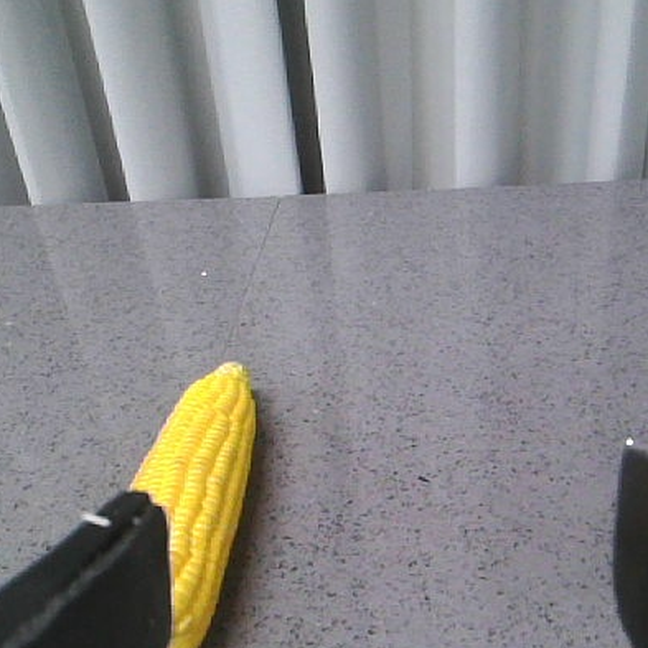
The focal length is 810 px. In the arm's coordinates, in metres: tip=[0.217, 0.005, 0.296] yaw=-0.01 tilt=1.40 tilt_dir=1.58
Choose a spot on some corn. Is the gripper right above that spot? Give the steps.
Corn: at (193, 472)
Where the gripper would land: below the image
Offset right in the image: about -0.098 m
Offset up in the image: about 0.180 m
Image right, in the arm's axes = (cos(yaw), sin(yaw)) = (cos(-0.01), sin(-0.01)) = (1.000, -0.010)
Image up, in the arm's axes = (-sin(yaw), cos(yaw)) = (0.010, 1.000)
Move = offset right * image right + offset up * image up = -0.098 * (1.000, -0.010) + 0.180 * (0.010, 1.000) = (-0.096, 0.181) m
Goal = tip + move = (0.217, 0.005) + (-0.096, 0.181) = (0.121, 0.186) m
Length of the move = sqrt((-0.096)^2 + 0.181^2) = 0.205 m
Lined up (within 0.02 m)? 0.205 >= 0.02, so no
